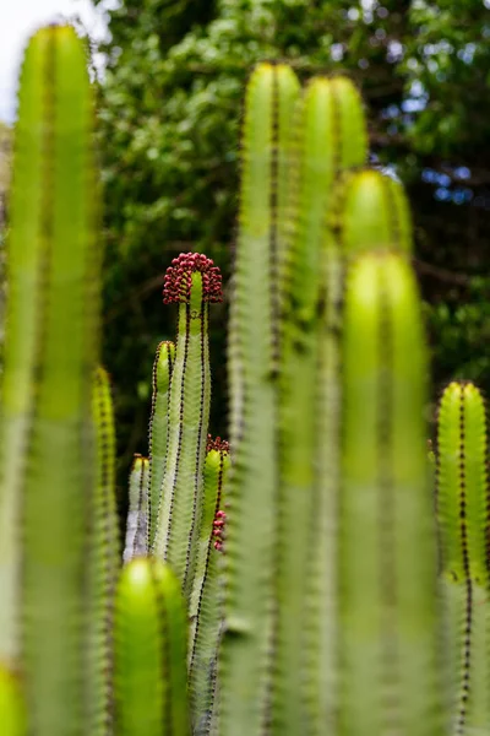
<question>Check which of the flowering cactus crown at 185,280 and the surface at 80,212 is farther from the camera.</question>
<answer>The flowering cactus crown at 185,280</answer>
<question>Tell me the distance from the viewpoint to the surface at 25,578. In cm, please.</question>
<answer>155.6 cm</answer>
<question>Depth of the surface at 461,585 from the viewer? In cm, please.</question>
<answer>193.2 cm</answer>
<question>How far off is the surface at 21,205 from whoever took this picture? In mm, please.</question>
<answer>1604 mm</answer>
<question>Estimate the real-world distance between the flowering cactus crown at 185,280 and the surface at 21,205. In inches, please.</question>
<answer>28.1 in</answer>
